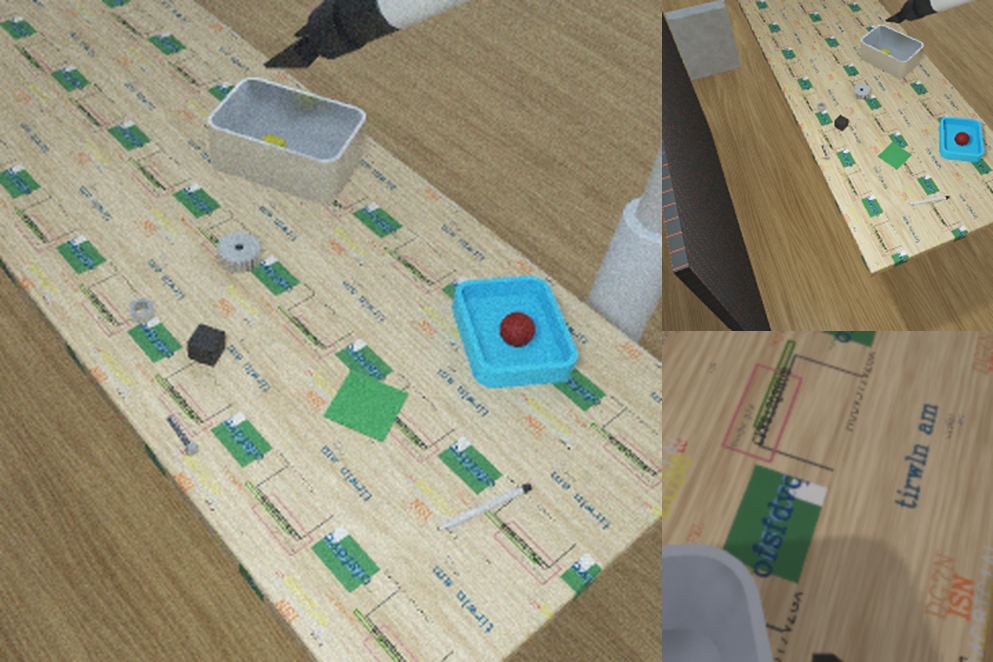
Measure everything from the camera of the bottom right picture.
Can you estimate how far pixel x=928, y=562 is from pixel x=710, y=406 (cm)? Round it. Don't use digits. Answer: fourteen centimetres
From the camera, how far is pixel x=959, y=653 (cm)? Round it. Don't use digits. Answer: thirty-three centimetres
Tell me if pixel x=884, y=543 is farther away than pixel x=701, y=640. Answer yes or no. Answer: yes
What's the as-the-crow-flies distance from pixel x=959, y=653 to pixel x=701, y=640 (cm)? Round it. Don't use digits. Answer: twelve centimetres
